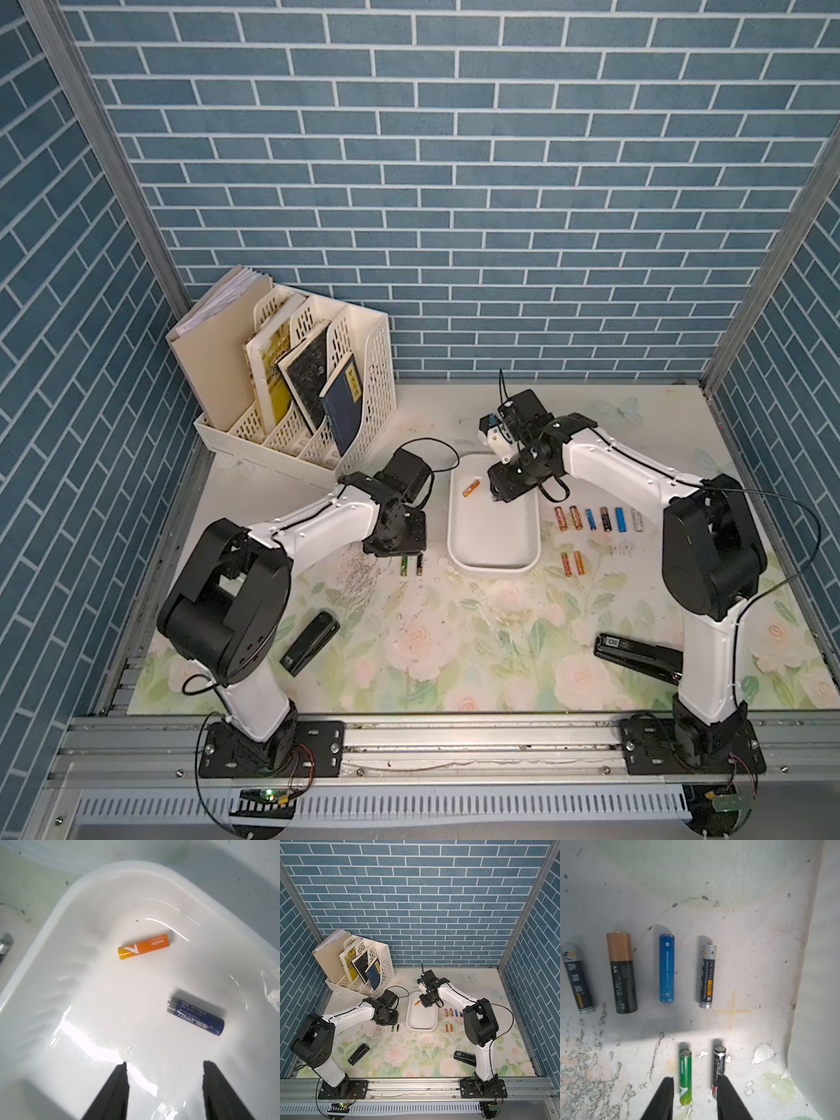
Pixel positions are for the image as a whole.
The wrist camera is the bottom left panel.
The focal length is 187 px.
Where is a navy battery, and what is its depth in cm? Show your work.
Pixel: (195, 1016)
Edges: (167, 1002), (223, 1029)
Span in the image = √((223 − 167)² + (1029 − 1002)²) = 62 px
Actual span ≈ 5.2 cm
Depth = focal length × actual span / span in the image = 187 × 5.2 / 62 = 15.7 cm
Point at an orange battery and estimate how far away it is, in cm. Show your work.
Pixel: (143, 947)
Edges: (117, 954), (168, 939)
Span in the image = √((168 − 117)² + (954 − 939)²) = 53 px
Actual span ≈ 4.4 cm
Depth = focal length × actual span / span in the image = 187 × 4.4 / 53 = 15.5 cm
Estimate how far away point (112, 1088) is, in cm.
7.5
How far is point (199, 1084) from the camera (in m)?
0.17
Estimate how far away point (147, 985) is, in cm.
16.3
